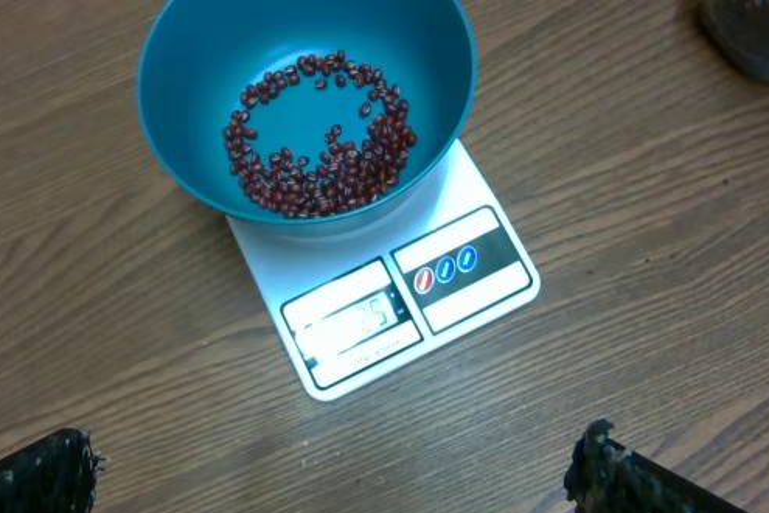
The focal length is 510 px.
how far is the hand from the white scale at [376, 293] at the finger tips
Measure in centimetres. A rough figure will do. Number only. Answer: 20
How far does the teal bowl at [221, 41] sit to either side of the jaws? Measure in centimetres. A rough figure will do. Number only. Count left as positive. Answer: 7
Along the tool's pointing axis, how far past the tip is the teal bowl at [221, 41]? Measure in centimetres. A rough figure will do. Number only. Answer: 25
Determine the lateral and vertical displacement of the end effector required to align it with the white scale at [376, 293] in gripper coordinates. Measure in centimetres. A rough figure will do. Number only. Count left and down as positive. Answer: (-2, 6)
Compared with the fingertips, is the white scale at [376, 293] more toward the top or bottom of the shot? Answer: top
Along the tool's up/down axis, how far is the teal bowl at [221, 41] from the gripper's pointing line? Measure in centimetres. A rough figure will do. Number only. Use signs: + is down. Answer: -7
